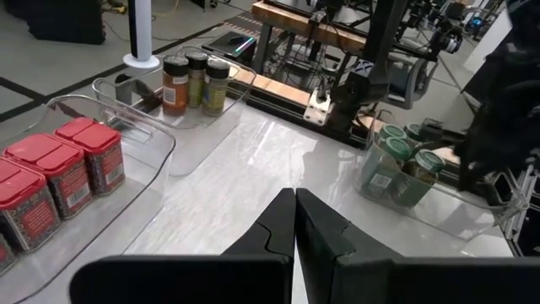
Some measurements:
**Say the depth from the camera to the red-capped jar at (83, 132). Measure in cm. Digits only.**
33.3

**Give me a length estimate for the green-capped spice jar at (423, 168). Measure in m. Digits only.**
0.106

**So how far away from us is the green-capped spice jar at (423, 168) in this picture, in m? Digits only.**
0.430

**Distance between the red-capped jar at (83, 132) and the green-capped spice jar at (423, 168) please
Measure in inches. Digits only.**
19.1

